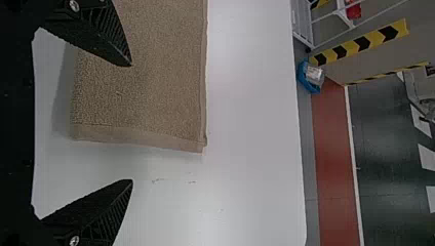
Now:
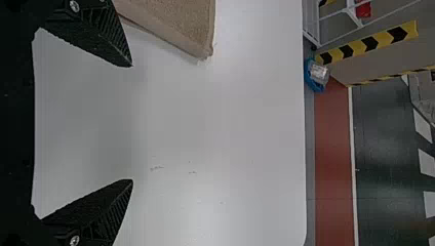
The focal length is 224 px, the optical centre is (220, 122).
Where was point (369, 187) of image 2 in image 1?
[371, 184]
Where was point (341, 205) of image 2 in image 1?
[343, 204]
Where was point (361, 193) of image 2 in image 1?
[363, 191]
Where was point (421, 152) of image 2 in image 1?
[421, 147]
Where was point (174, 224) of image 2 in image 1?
[177, 232]
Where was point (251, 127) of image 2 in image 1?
[247, 135]
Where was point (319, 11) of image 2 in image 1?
[311, 14]
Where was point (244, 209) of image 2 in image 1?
[244, 214]
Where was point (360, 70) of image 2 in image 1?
[355, 69]
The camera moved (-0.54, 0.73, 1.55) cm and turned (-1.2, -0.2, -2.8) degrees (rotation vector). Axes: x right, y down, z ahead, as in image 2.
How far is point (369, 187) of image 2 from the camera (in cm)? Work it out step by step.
In image 1: (371, 184)
Lens distortion: small
With the camera's turn undone = (371, 184) rotated by (1.2, 0.2, 2.8) degrees = (368, 186)
Disparity in x = 368 - 369 = -1 px, too small to triangulate
Depth ≈ 285.7 cm
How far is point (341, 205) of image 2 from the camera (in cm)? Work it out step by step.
In image 1: (343, 204)
Lens distortion: small
With the camera's turn undone = (343, 204) rotated by (1.2, 0.2, 2.8) degrees = (339, 205)
Disparity in x = 339 - 341 = -2 px, too small to triangulate
Depth ≈ 229.1 cm
